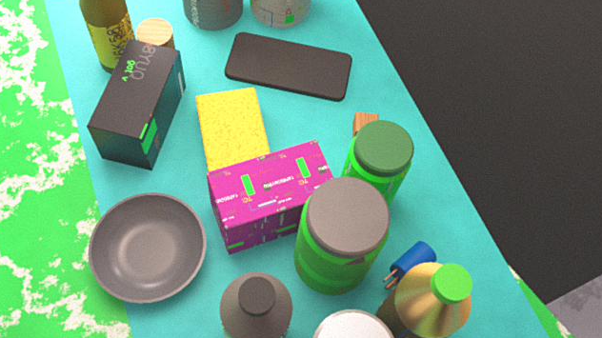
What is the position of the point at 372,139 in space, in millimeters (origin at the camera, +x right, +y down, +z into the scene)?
(70, -29, 562)

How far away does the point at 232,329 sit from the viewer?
0.49m

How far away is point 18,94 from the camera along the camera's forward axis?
0.70 meters

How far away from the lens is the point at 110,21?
63.6cm

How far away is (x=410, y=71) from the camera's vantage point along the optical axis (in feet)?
4.06

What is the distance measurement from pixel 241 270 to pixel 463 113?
699mm

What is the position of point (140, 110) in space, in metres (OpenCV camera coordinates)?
(-0.171, -0.062, 0.615)

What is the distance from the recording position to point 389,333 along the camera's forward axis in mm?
496

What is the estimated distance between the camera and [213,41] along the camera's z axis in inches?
29.81

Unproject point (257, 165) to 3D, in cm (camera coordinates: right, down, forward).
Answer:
(-4.4, -0.4, 59.2)

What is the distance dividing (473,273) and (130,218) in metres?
0.38

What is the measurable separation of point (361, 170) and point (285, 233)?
0.12 metres

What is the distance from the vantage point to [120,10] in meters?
0.64

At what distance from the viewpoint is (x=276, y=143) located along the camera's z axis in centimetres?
69.6

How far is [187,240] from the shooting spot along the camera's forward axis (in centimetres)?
62.5
